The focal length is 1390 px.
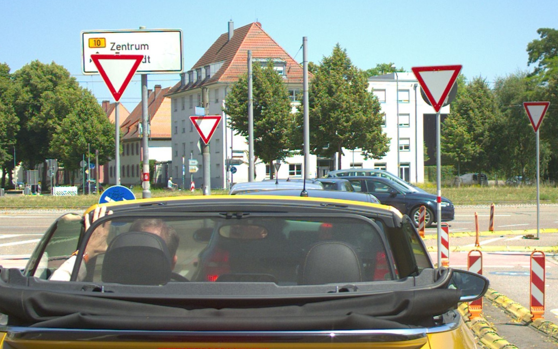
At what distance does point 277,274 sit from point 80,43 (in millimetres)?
21305

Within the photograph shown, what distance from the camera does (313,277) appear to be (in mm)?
4601

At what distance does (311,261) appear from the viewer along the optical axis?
461cm

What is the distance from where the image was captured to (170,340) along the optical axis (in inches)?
143

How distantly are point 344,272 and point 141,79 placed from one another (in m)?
17.1

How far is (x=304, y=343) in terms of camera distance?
360 cm

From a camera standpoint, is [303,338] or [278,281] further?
[278,281]

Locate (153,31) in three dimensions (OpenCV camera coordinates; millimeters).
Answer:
(-2302, -2606, 25552)

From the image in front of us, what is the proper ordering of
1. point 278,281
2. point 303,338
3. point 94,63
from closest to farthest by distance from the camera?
point 303,338
point 278,281
point 94,63

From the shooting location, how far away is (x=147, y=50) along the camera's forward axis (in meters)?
25.6

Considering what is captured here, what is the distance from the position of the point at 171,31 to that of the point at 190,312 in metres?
22.1

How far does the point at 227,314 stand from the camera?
3759 millimetres

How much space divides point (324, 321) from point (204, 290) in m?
0.96

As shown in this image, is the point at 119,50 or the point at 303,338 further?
the point at 119,50

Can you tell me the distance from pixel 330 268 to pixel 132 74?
17.1 m

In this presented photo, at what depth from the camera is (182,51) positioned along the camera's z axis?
84.2 ft

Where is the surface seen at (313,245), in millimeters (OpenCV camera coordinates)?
(114, 237, 4634)

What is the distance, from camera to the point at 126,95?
21382mm

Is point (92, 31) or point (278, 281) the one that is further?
point (92, 31)

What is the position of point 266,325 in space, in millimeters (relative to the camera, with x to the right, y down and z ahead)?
(-32, 399, 3689)

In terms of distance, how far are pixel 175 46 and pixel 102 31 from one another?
54.1 inches

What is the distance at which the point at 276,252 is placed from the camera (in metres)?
4.66

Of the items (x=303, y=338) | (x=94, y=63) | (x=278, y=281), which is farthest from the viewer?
(x=94, y=63)
